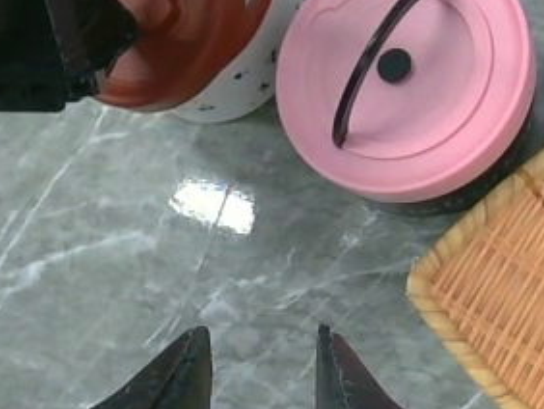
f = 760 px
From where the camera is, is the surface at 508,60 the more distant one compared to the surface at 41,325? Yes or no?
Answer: No.
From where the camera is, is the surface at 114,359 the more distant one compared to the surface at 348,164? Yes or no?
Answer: Yes.
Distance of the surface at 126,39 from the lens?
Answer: 37.9 cm.
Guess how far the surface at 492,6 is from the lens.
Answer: 34.2 cm.
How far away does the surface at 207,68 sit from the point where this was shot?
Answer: 38.8 cm.
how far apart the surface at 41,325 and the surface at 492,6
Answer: 33.2 cm.
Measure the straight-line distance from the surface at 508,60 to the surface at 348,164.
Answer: 8.4 cm.
